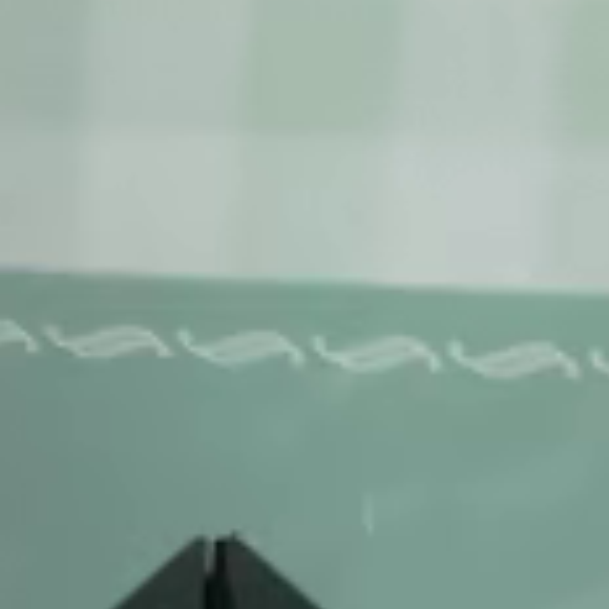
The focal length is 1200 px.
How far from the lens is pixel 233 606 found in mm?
165

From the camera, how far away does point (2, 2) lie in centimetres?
32.5

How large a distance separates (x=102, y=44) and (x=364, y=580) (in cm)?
16.6

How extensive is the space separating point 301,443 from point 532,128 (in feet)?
0.344

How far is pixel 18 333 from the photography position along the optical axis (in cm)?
32.9

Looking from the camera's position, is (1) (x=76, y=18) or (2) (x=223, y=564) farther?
(1) (x=76, y=18)

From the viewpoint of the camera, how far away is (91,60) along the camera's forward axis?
32.5 cm

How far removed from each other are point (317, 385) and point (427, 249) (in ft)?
0.156

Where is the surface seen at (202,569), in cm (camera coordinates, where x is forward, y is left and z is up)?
(17.8, 1.5, -4.0)

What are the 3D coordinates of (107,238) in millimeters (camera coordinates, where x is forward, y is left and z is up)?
(330, 54, 18)

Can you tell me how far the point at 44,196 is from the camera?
329mm

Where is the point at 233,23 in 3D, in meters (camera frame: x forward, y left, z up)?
(0.324, 0.019, 0.075)

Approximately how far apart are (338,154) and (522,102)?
0.050 metres

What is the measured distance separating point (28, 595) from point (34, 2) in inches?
6.61

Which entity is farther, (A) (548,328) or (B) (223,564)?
(A) (548,328)

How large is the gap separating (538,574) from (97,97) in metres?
0.180

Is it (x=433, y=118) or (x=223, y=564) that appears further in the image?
(x=433, y=118)

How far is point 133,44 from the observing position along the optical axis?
0.325m

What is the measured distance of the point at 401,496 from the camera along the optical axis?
33.7 cm

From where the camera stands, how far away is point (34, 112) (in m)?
0.327

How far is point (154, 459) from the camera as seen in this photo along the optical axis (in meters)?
0.334
